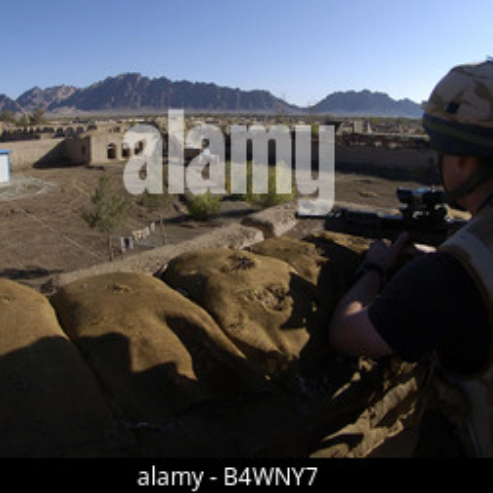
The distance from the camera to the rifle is 179 cm.
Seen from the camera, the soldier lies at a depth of 110 cm.
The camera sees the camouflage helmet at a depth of 122 cm.
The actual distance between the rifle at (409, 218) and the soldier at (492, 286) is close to 70 cm.
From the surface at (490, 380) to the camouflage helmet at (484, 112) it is 54 cm.
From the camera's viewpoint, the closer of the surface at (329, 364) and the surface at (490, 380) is the surface at (490, 380).
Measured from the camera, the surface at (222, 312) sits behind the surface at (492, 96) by 29 cm.
